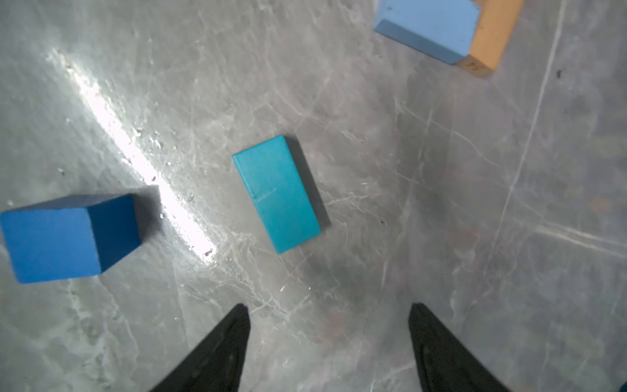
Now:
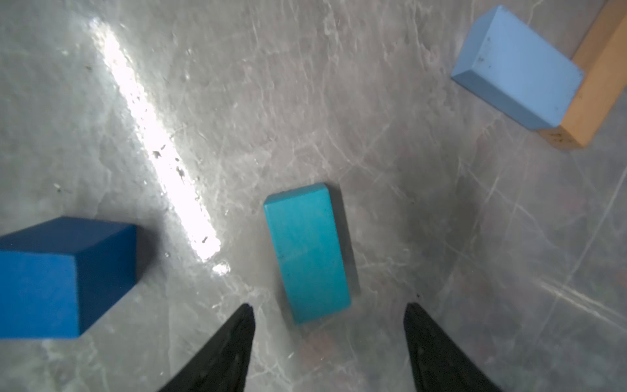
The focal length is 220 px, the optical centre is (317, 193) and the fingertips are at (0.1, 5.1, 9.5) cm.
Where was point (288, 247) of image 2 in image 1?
[259, 188]
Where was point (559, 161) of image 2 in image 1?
[482, 88]
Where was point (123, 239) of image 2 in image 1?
[123, 204]
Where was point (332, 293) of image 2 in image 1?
[304, 224]
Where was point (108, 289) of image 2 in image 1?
[119, 240]
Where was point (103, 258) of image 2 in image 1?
[109, 215]
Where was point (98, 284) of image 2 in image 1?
[109, 235]
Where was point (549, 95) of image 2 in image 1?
[453, 30]
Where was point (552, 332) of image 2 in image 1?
[506, 238]
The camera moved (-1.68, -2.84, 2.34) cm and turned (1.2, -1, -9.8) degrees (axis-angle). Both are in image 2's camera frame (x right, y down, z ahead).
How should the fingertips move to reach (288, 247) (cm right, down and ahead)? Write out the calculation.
Same point in image 1: (259, 188)
Lens distortion: small
With the camera's turn undone = (259, 188) rotated by (-1.2, 1, 9.8) degrees = (264, 183)
Disparity in y = 183 − 247 = -64 px
Pixels from centre = 183 − 193 = -10 px
Depth = (focal length × move down − pixels from centre × move ahead) ÷ disparity = (220 × (-2.84) − (-10) × 2.34) ÷ (-64) = (-624.8 − (-23.4)) ÷ (-64) = -601.4 ÷ (-64) = 9.4 cm
Right of the camera = (x − centre x) × depth ÷ focal length = (288 − 317) × 9.4 ÷ 220 = -1.2 cm
Down from the camera = (y − centre y) × depth ÷ focal length = (247 − 193) × 9.4 ÷ 220 = 2.3 cm
From the fingertips = (right, down, depth) − fingertips = (-1.2, 2.3, 9.4) − (0.1, 5.1, 9.5) = (-1.3, -2.8, -0.1) cm
Between the fingers? no
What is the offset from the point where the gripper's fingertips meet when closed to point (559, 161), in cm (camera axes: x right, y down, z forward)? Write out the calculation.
Same point in image 1: (482, 88)
Lens distortion: small
With the camera's turn undone = (482, 88) rotated by (-1.2, 1, 9.8) degrees = (502, 122)
Disparity in x = 502 − 559 = -57 px
Pixels from centre = 502 − 317 = 185 px
Depth = (focal length × move right − pixels from centre × move ahead) ÷ disparity = (220 × (-1.68) − 185 × 2.34) ÷ (-57) = (-369.6 − 432.9) ÷ (-57) = -802.5 ÷ (-57) = 14.1 cm
Right of the camera ≈ 15.6 cm
Down from the camera ≈ -1.9 cm
From the fingertips = (right, down, depth) − fingertips = (15.6, -1.9, 14.1) − (0.1, 5.1, 9.5) = (15.5, -7.0, 4.6) cm
Between the fingers? no
